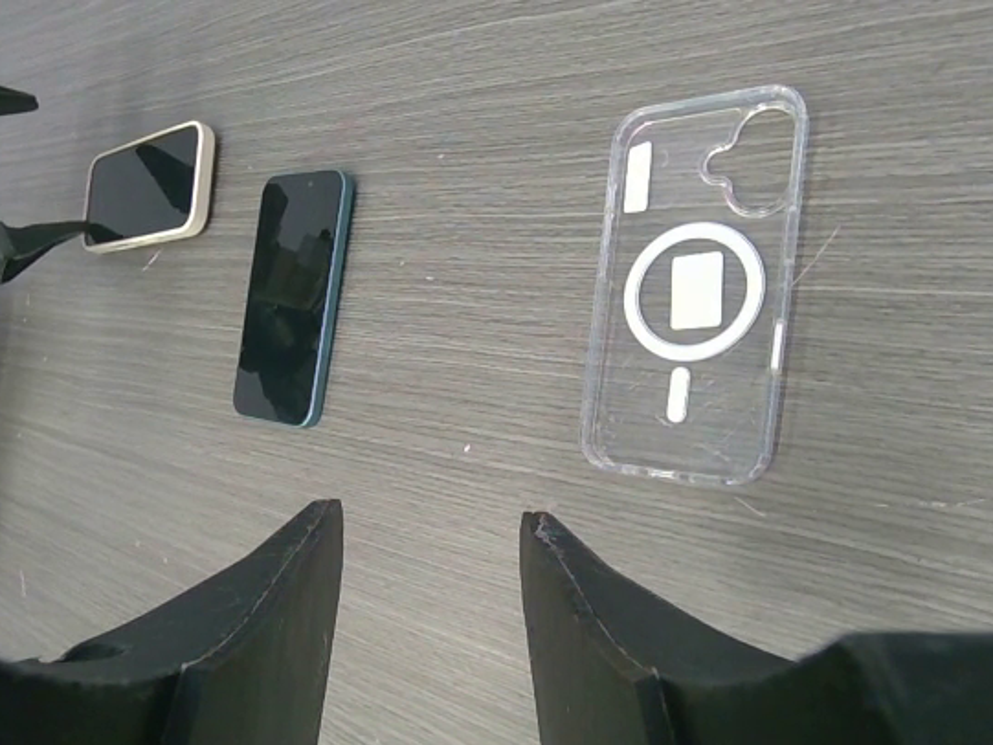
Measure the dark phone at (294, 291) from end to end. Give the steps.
True size ≈ 14.3 cm
Edges: (276, 420), (311, 173)
Size in the image = √((311 - 276)² + (420 - 173)²) = 249 px
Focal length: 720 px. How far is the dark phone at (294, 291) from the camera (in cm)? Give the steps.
Depth = focal length × true size / size in the image = 720 × 14.3 / 249 = 41.3 cm
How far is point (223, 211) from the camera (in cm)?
47.1
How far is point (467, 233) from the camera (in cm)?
35.6
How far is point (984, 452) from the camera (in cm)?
23.1
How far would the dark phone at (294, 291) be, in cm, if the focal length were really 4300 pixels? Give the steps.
Depth = focal length × true size / size in the image = 4300 × 14.3 / 249 = 246.9 cm
